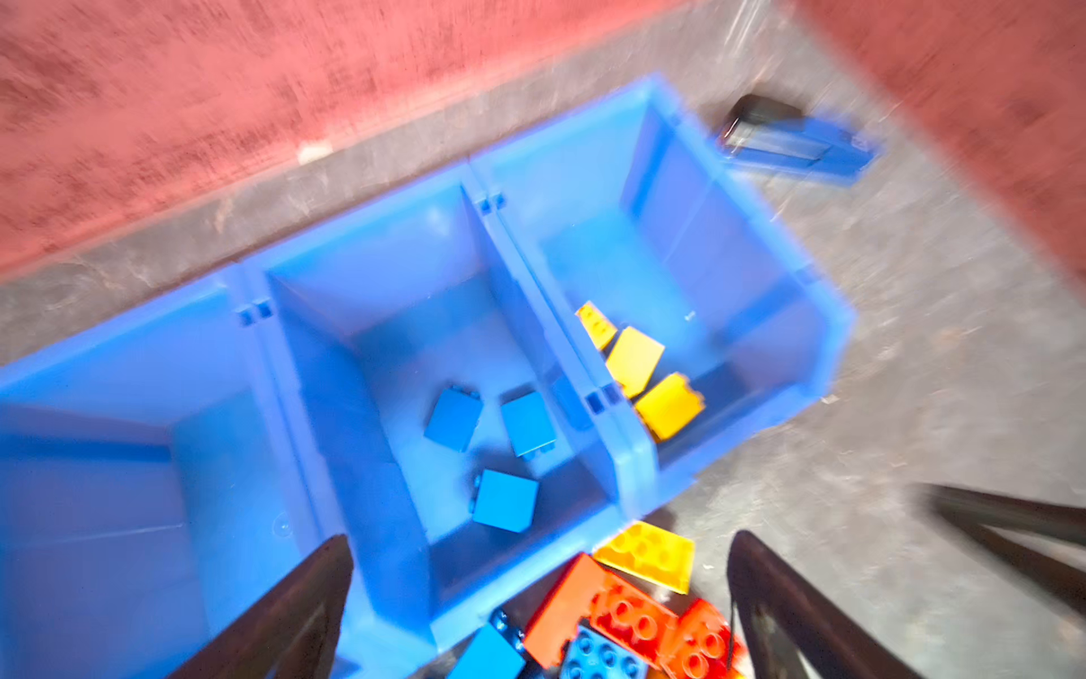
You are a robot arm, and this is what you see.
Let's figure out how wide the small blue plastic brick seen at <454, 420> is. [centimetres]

3.6

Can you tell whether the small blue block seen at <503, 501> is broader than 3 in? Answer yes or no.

no

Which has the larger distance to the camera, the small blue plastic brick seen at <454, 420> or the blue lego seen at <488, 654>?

small blue plastic brick

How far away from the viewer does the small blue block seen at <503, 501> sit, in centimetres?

25.9

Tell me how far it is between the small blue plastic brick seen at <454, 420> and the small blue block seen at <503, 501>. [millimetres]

69

